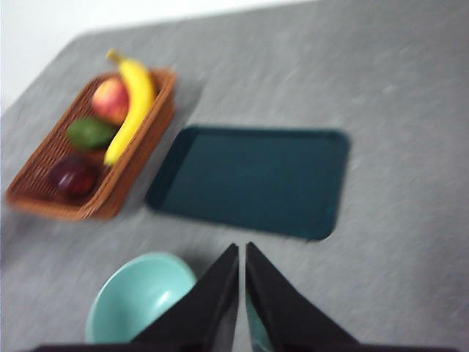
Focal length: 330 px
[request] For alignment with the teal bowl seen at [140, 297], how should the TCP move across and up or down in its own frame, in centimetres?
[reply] 11.5 to the left; 19.6 down
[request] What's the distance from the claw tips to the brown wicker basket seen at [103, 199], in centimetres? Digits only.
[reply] 35.5
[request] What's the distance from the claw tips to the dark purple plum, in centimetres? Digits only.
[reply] 43.8
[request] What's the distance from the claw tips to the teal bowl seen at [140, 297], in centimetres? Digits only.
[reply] 30.3
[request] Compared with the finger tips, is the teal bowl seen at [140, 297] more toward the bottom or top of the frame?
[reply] bottom
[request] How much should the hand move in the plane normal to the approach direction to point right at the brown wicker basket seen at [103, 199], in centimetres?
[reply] 17.8 to the left; 11.3 down
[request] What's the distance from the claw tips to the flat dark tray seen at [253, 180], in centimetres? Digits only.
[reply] 31.9
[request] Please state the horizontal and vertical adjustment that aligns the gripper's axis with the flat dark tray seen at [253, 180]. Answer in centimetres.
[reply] 1.7 to the right; 9.4 down
